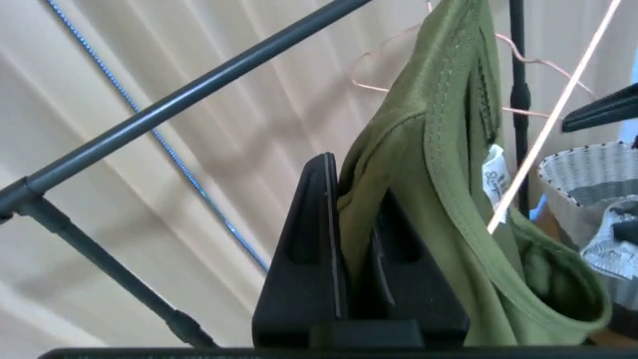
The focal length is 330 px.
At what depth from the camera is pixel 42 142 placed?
541 mm

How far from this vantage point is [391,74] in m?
0.762

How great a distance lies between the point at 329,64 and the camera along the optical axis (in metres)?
0.650

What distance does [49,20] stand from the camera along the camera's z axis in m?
0.445

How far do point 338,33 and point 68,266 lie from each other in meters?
0.715

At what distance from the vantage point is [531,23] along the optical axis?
85.0 cm

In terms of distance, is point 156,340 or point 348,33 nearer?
point 348,33

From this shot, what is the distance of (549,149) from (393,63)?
0.758 metres

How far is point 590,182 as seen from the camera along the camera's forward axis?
93.3 centimetres

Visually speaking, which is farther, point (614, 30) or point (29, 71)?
point (614, 30)

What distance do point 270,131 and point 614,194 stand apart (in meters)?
1.014

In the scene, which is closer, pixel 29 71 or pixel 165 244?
pixel 29 71

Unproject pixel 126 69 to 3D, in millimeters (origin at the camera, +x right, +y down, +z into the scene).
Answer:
(-299, -169, 515)

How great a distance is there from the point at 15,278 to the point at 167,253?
10.31 inches

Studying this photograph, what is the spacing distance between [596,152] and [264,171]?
898 mm

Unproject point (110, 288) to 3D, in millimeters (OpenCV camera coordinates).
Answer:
(-454, 251, 718)

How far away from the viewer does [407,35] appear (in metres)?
0.712

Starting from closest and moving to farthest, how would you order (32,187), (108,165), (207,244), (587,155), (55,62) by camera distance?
(32,187), (55,62), (108,165), (207,244), (587,155)

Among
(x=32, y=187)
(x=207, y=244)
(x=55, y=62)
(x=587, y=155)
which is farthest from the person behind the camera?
(x=587, y=155)

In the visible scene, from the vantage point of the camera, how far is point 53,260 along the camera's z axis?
637 millimetres

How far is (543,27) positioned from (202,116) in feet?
2.984

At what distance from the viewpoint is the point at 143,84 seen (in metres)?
0.542

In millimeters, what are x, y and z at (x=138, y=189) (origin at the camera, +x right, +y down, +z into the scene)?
(-348, 27, 641)
